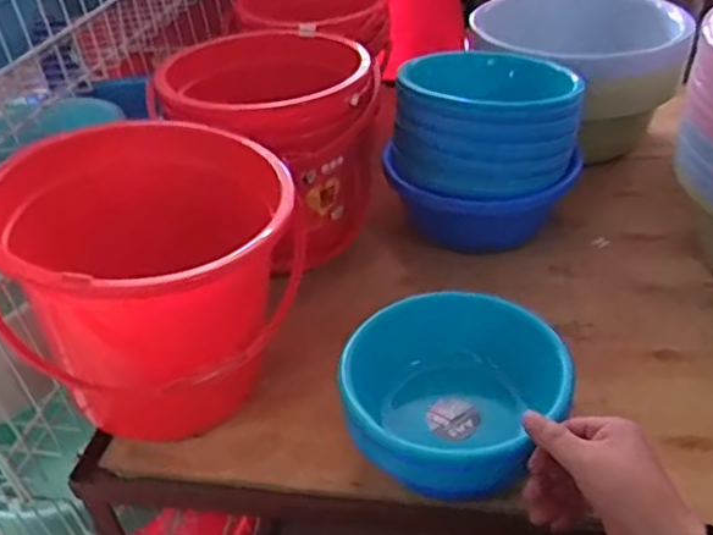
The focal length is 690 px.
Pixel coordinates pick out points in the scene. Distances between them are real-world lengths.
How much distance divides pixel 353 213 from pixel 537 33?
0.558 metres

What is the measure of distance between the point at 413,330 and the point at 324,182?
248 mm

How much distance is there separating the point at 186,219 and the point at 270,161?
0.139 meters

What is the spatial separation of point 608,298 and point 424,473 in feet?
1.278

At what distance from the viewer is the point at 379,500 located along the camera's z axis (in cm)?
62.3

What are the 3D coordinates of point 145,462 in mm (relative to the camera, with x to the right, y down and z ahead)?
(-204, 188, 666)

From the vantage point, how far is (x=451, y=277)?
883 millimetres

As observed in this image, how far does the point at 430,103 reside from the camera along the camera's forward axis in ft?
2.548

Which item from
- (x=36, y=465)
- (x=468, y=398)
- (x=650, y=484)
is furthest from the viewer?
(x=36, y=465)

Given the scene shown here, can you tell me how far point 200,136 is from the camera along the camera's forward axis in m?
0.689

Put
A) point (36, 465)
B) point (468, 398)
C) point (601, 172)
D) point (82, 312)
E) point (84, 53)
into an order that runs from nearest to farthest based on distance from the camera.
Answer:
point (82, 312)
point (468, 398)
point (36, 465)
point (601, 172)
point (84, 53)

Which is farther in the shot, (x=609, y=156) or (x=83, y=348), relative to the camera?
(x=609, y=156)

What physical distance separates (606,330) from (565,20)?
0.592 m

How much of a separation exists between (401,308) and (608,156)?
2.024 ft

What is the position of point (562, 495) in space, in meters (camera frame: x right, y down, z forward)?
(0.149, 0.165, 0.494)

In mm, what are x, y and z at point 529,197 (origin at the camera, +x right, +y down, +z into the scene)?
(221, -90, 875)

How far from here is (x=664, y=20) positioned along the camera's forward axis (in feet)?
3.110

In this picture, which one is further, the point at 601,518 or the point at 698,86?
the point at 698,86

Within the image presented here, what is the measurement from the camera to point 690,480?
23.53 inches

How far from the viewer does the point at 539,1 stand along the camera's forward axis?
1136 mm

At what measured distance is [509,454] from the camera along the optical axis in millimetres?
523

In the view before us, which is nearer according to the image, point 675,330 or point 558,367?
point 558,367

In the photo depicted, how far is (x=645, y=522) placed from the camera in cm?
46.0
